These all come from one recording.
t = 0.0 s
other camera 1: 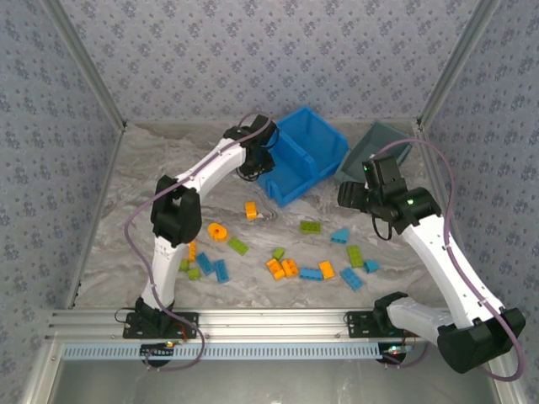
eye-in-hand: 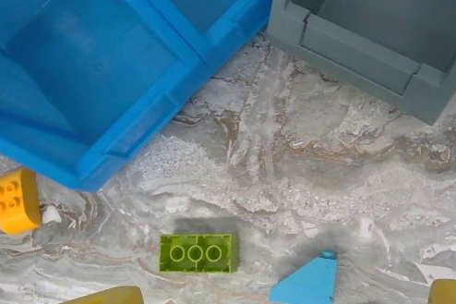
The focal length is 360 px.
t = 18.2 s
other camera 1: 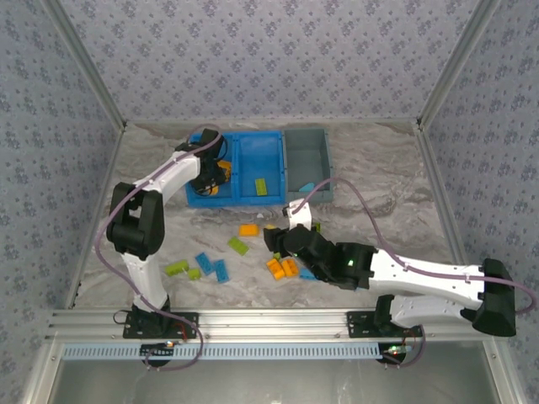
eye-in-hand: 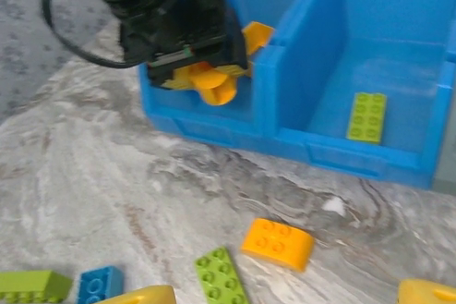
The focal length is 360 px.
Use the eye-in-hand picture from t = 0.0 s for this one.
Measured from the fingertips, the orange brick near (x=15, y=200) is 35.3cm away.
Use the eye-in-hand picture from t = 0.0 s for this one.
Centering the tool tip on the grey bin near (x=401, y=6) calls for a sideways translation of 11.0cm to the right.
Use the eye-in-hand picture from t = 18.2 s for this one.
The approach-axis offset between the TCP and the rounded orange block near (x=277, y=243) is 18.3cm.
